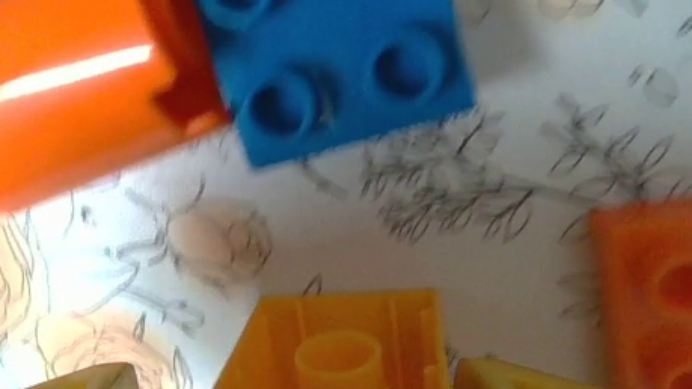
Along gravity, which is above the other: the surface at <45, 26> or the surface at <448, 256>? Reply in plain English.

It's the surface at <45, 26>.

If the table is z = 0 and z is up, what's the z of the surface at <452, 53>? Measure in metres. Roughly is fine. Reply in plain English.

It's 0.02 m up.

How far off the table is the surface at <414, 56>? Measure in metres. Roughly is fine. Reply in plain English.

It's 0.02 m up.

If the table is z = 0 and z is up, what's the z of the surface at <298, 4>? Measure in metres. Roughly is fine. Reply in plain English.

It's 0.02 m up.

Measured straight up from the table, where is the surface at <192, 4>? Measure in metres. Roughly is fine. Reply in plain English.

Its height is 0.02 m.

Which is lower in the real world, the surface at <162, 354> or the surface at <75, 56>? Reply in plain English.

The surface at <162, 354> is lower.

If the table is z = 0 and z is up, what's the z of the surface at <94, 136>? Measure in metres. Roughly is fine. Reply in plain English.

Its height is 0.03 m.

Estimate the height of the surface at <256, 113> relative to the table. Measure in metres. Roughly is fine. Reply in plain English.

Its height is 0.02 m.

